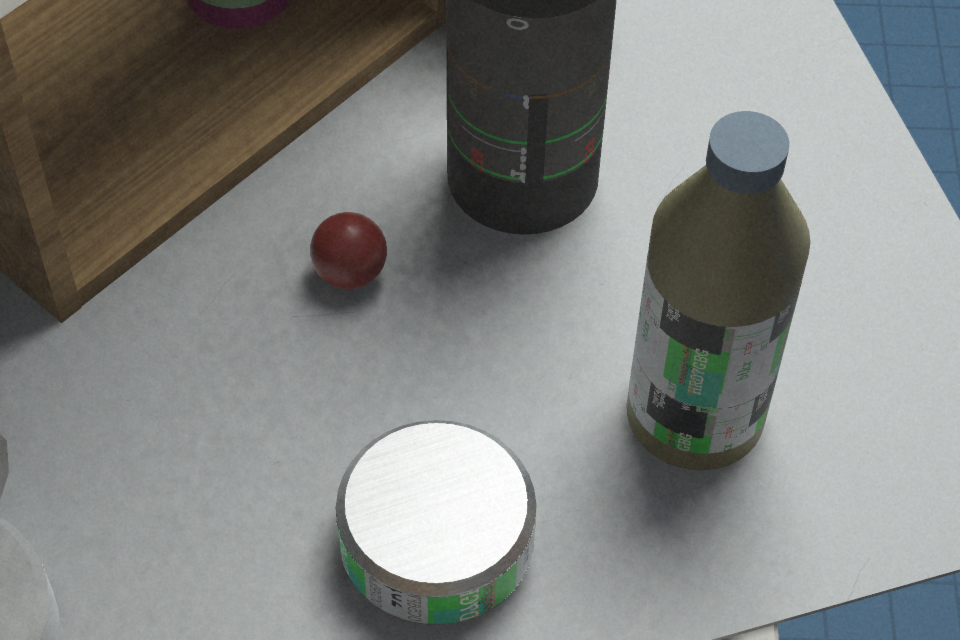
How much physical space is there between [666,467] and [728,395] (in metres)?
0.065

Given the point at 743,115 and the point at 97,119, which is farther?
the point at 97,119

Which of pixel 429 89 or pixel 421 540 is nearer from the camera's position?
pixel 421 540

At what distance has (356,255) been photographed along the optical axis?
86.2 cm

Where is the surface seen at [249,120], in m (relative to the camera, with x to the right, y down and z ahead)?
(-0.116, -0.100, 0.933)

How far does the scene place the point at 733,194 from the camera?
704 mm

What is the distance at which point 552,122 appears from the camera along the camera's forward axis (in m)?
0.843

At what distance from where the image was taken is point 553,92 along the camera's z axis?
32.54 inches

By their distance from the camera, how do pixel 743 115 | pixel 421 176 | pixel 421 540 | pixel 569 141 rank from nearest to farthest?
pixel 743 115 < pixel 421 540 < pixel 569 141 < pixel 421 176

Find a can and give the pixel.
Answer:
[436,522]

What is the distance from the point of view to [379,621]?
2.589ft

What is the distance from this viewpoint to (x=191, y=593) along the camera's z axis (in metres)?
0.796

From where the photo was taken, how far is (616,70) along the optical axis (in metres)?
0.972

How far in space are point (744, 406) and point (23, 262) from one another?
0.336 m

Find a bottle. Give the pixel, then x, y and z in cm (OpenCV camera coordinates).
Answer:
(718, 300), at (9.3, -0.8, 72.8)

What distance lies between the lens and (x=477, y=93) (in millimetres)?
837

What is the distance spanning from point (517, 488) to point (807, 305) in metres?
0.189

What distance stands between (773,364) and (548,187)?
0.157m

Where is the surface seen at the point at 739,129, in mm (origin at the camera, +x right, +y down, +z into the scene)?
(98, -72, 700)
